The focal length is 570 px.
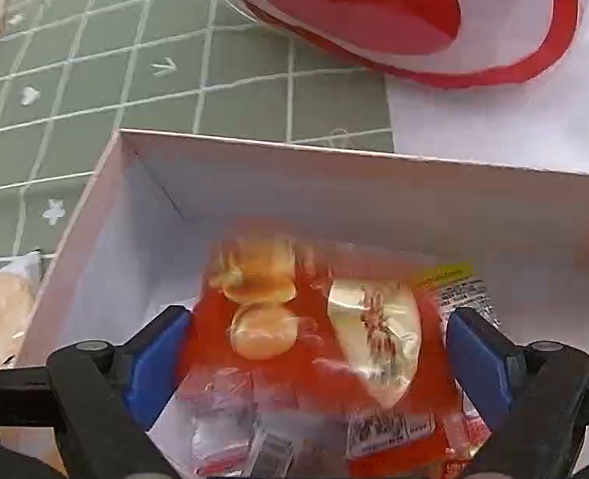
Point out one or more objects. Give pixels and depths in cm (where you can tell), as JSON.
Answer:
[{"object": "green checked tablecloth", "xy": [79, 75], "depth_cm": 33.9}, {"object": "red snack packet", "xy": [312, 340]}]

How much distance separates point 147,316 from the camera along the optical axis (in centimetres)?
24.4

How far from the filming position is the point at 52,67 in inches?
13.83

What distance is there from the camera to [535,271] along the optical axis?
0.207 m

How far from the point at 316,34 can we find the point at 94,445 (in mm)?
251

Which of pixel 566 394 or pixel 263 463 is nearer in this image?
pixel 566 394

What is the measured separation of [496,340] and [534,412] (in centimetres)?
3.5

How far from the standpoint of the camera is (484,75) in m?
0.236

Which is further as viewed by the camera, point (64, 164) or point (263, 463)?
point (64, 164)

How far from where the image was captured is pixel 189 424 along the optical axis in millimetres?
218

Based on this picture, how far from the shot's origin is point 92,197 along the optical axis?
0.662 ft

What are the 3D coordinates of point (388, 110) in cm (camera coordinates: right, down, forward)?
(4.5, -6.1, 27.0)

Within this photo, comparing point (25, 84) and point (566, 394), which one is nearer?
point (566, 394)

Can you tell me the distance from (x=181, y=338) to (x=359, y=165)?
91mm

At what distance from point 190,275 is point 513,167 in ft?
0.465

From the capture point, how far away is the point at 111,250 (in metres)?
0.216

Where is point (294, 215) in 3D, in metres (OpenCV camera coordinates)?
(0.000, -0.009, 0.220)

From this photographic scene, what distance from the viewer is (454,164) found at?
0.175 meters
